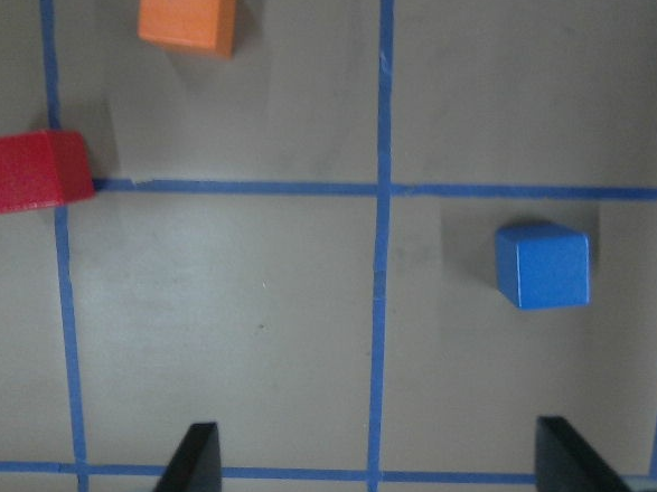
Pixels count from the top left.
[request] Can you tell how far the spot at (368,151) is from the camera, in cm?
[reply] 38.7 centimetres
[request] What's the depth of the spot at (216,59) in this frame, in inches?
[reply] 14.8 inches
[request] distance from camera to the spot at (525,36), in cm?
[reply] 36.9 centimetres
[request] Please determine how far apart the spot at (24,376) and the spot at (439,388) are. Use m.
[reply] 0.339 metres
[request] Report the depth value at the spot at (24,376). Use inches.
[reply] 16.8 inches
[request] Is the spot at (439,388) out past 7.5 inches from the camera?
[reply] Yes
